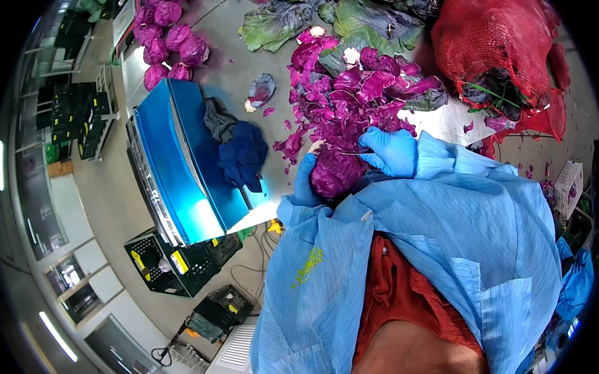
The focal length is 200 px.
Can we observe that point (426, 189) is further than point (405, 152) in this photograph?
No

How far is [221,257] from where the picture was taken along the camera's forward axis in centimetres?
107.1

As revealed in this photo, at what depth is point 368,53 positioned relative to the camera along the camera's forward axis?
0.400 metres

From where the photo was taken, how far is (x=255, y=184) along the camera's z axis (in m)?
0.598

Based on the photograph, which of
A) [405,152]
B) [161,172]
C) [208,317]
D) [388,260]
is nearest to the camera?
[388,260]

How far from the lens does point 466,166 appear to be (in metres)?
0.249

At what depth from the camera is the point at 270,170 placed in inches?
24.18

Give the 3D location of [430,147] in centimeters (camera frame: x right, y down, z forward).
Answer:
(21.4, -6.4, 27.7)

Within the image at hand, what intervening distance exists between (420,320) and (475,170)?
0.263 m

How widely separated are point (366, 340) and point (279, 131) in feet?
1.737

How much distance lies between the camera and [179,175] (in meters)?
0.497

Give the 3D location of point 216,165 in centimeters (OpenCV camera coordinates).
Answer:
(-24.1, -6.4, 55.5)

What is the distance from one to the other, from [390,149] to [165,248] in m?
0.904

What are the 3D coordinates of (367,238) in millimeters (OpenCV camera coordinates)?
(72, 55, 202)

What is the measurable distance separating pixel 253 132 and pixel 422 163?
1.426ft

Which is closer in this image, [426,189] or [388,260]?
[388,260]

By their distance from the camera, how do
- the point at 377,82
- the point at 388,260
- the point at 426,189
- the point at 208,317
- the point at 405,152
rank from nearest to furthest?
the point at 388,260 < the point at 426,189 < the point at 405,152 < the point at 377,82 < the point at 208,317

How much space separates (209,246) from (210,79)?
846mm

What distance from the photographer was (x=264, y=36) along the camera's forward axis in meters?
0.470

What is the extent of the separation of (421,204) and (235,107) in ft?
1.825

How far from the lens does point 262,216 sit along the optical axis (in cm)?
63.8

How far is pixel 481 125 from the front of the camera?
386mm

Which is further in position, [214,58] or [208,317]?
[208,317]
